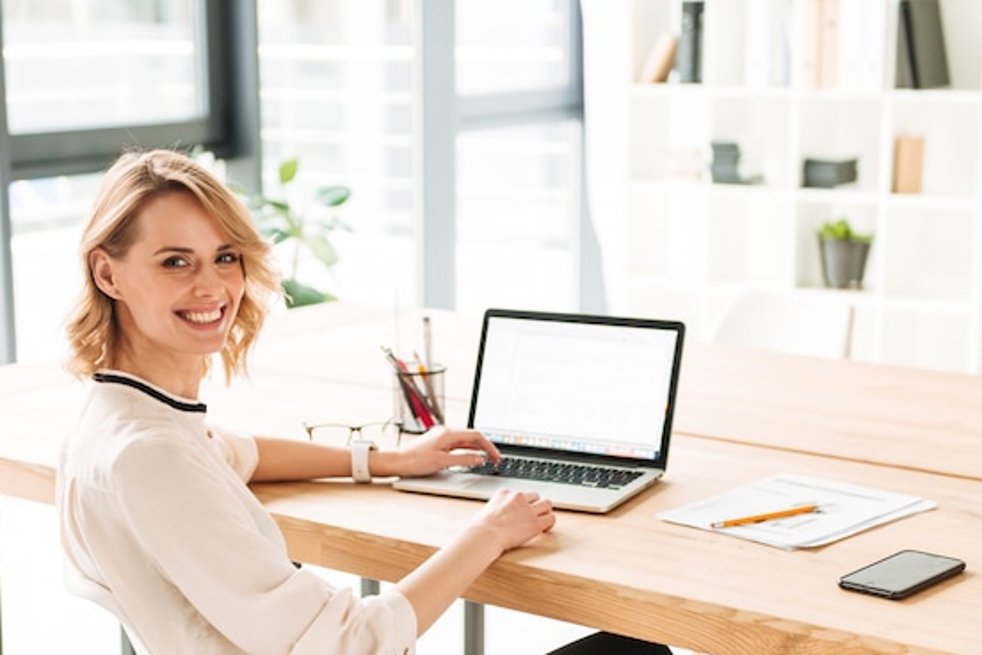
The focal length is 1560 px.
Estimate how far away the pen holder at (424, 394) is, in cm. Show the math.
Edges: (420, 370), (420, 433)
True span parallel to the image plane ≈ 10.0 cm
Span in the image = 433 − 370 = 63 px
Depth = focal length × true span ÷ span in the image = 1560 × 10.0 ÷ 63 = 247.6 cm
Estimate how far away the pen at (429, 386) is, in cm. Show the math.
Edges: (436, 364), (436, 423)
True span parallel to the image plane ≈ 9.4 cm
Span in the image = 423 − 364 = 59 px
Depth = focal length × true span ÷ span in the image = 1560 × 9.4 ÷ 59 = 248.5 cm
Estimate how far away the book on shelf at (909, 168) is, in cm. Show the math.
Edges: (909, 135), (906, 194)
True span parallel to the image plane ≈ 19.2 cm
Span in the image = √((909 − 906)² + (194 − 135)²) = 59 px
Depth = focal length × true span ÷ span in the image = 1560 × 19.2 ÷ 59 = 507.7 cm
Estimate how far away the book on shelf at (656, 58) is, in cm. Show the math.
Edges: (674, 33), (649, 83)
True span parallel to the image plane ≈ 20.4 cm
Span in the image = √((674 − 649)² + (83 − 33)²) = 56 px
Depth = focal length × true span ÷ span in the image = 1560 × 20.4 ÷ 56 = 568.3 cm
